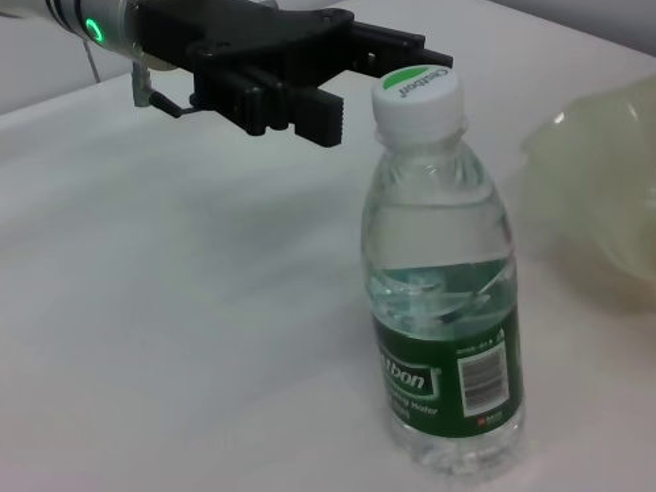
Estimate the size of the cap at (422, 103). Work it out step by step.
Real span ≈ 3.1 cm
Edge pixels: (375, 111), (462, 98)
Span in pixels = sqrt((462 - 375)^2 + (111 - 98)^2) = 88 px
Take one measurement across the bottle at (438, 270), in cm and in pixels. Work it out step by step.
Real span ≈ 5.8 cm
Edge pixels: (365, 281), (514, 259)
Span in pixels = sqrt((514 - 365)^2 + (281 - 259)^2) = 151 px
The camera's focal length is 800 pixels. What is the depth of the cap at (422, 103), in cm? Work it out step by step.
Depth = focal length * real span / span in pixels = 800 * 3.1 / 88 = 28.2 cm
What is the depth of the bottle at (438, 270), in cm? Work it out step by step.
Depth = focal length * real span / span in pixels = 800 * 5.8 / 151 = 30.7 cm
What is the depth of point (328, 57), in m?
0.380
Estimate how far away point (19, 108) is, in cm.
87.2
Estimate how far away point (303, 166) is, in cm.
62.4
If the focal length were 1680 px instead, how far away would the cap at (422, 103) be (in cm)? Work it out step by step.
Depth = focal length * real span / span in pixels = 1680 * 3.1 / 88 = 59.2 cm
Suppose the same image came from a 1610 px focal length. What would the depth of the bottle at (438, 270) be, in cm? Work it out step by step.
Depth = focal length * real span / span in pixels = 1610 * 5.8 / 151 = 61.8 cm
